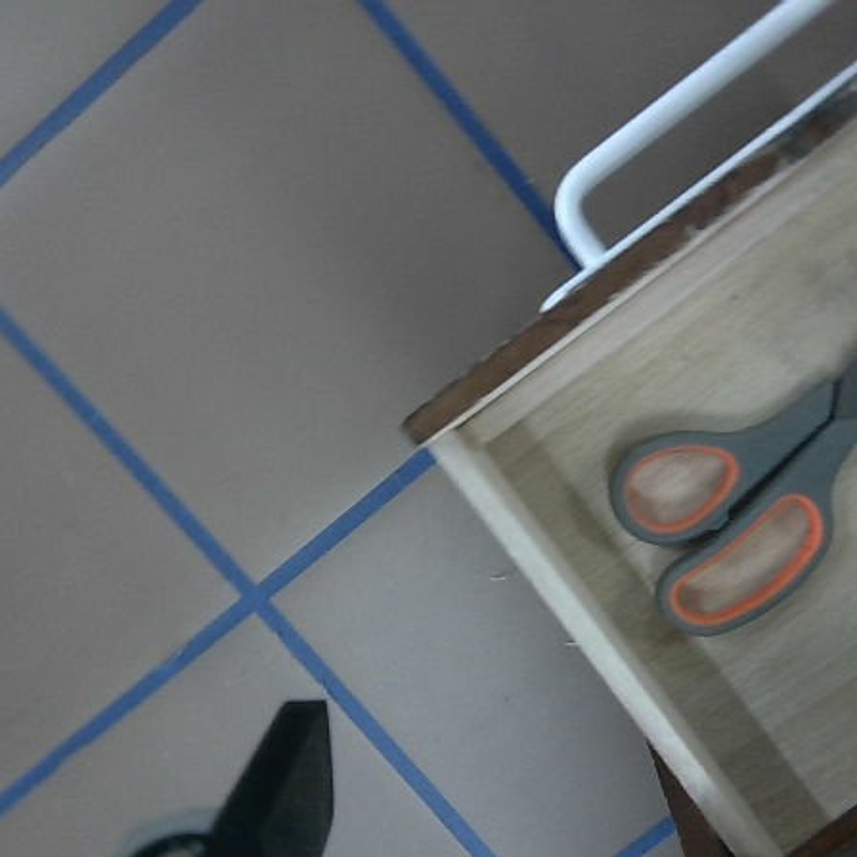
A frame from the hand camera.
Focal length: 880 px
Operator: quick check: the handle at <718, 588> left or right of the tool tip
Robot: right
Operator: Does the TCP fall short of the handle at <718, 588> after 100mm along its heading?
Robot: yes
